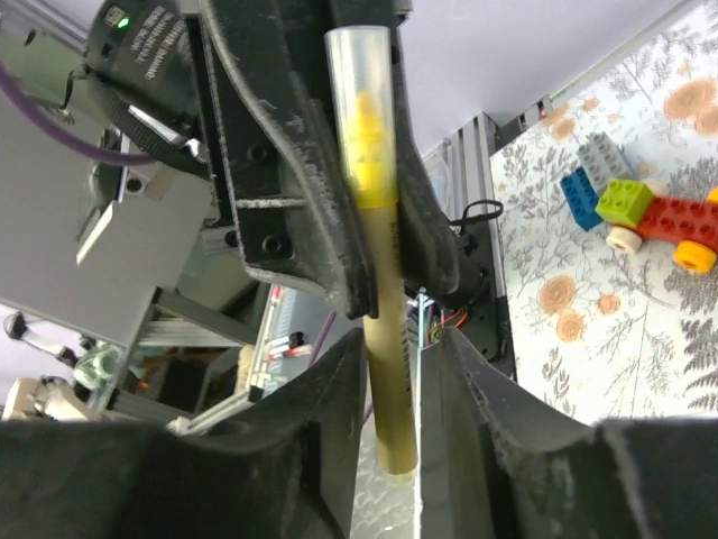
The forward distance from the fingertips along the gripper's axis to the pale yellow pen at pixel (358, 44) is 0.024 meters.
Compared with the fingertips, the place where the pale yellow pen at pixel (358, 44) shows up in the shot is higher.
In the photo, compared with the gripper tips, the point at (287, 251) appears higher.
